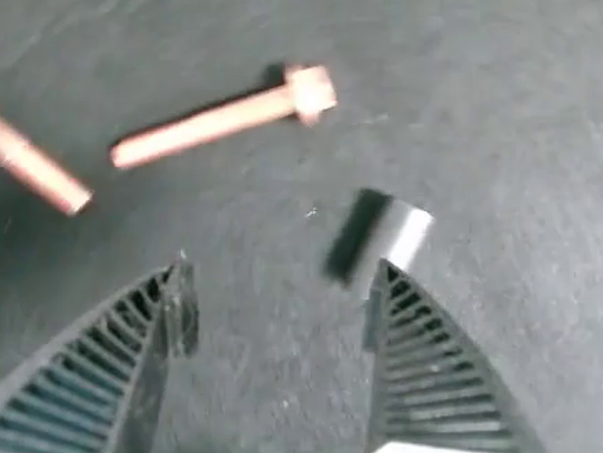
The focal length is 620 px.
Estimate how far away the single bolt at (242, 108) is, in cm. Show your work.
True size ~ 7.4 cm
Edges: (126, 137), (333, 86)
Apparent size = sqrt((333 - 126)**2 + (137 - 86)**2) = 213 px
Distance from the camera = focal length * true size / apparent size = 620 * 7.4 / 213 = 21.5 cm
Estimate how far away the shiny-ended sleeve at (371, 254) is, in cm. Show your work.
True size ~ 3.1 cm
Edges: (356, 286), (399, 201)
Apparent size = sqrt((399 - 356)**2 + (286 - 201)**2) = 95 px
Distance from the camera = focal length * true size / apparent size = 620 * 3.1 / 95 = 20.2 cm
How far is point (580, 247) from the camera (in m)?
0.207
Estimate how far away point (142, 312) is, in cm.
11.6
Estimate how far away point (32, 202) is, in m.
0.230
